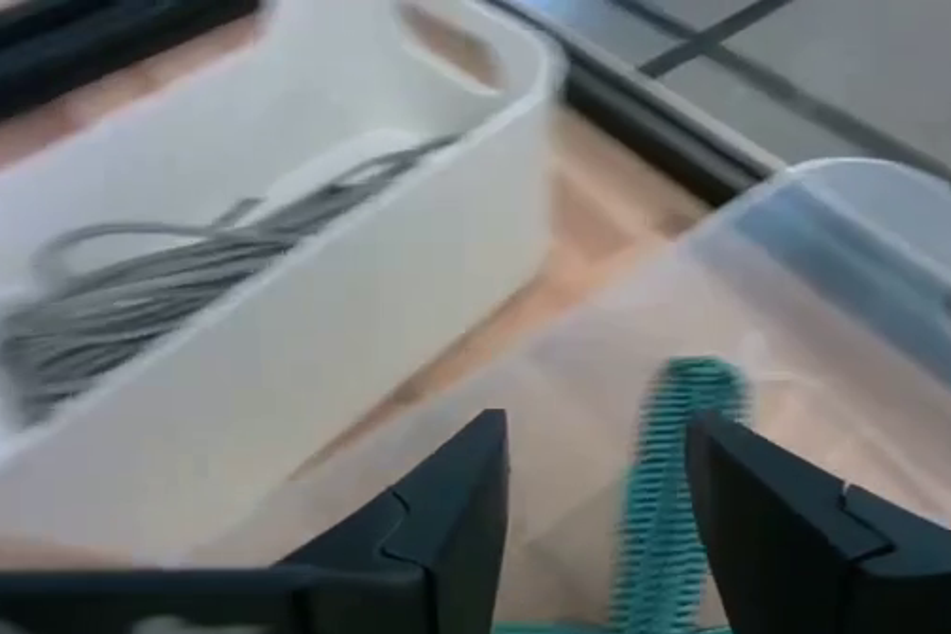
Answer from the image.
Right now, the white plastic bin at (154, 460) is 0.11 metres from the gripper tips.
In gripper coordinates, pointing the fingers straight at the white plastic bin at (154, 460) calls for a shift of 0.11 metres to the left and 0.02 metres down.
